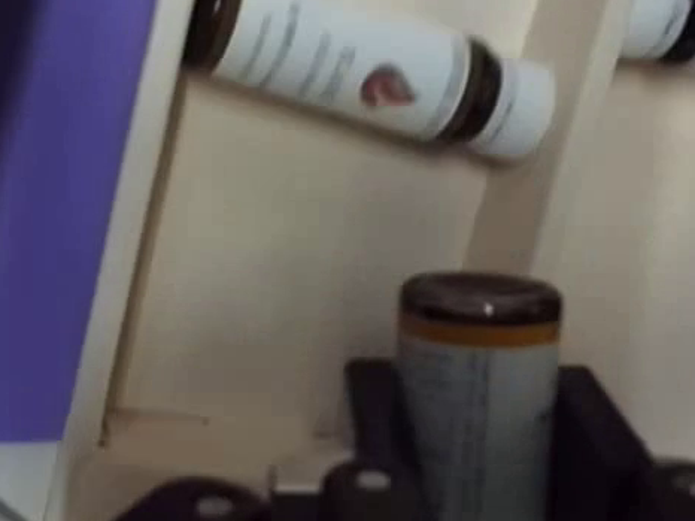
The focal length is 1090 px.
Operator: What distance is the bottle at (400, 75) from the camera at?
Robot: 0.218 meters.
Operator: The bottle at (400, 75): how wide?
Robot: 0.021 meters.
